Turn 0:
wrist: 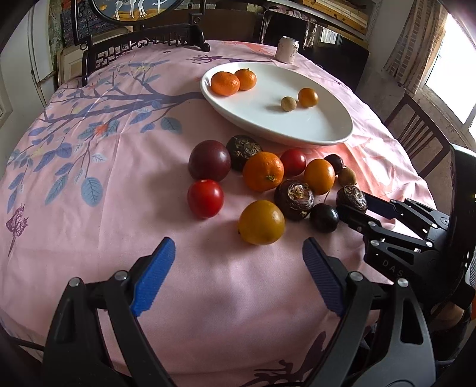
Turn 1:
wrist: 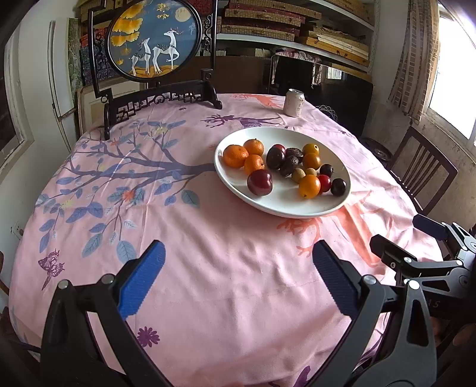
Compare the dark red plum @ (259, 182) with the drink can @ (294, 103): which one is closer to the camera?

the dark red plum

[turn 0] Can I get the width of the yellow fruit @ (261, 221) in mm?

~37 millimetres

